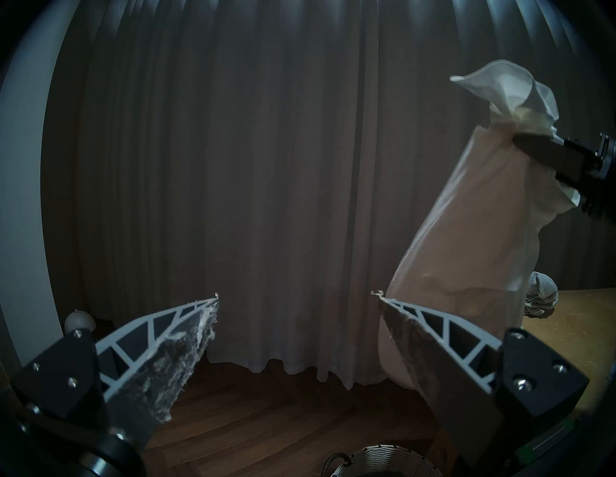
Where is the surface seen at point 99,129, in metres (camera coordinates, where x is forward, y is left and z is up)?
(1.195, 1.249, 0.656)

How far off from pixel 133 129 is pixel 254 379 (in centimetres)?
149.2

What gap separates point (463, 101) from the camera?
2.971ft

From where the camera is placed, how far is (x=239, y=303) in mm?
1168

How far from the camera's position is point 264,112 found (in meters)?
1.01

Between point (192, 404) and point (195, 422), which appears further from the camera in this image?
point (192, 404)

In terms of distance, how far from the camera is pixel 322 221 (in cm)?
107.4

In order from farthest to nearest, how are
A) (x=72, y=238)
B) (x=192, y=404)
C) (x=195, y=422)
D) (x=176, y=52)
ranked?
(x=72, y=238)
(x=176, y=52)
(x=192, y=404)
(x=195, y=422)

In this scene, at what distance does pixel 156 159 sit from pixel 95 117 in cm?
63.2

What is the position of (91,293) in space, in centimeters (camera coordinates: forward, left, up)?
(139.6, 147.4, -39.1)

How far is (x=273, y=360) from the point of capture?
4.234 feet

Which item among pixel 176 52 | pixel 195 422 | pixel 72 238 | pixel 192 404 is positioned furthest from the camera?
pixel 72 238

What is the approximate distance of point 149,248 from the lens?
1.23 meters

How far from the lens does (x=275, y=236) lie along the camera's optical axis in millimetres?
1110

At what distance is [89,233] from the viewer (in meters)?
1.31

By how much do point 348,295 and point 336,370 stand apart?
1.418ft

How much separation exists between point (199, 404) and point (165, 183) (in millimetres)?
1087

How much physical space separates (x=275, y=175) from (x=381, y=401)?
1.19 metres

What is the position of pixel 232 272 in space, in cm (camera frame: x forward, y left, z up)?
(114.6, 35.3, -17.7)

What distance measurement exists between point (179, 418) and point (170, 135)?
51.82 inches

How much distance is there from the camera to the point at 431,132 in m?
0.96

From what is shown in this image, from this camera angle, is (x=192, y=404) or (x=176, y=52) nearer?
(x=192, y=404)

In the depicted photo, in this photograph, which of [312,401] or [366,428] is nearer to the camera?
[366,428]
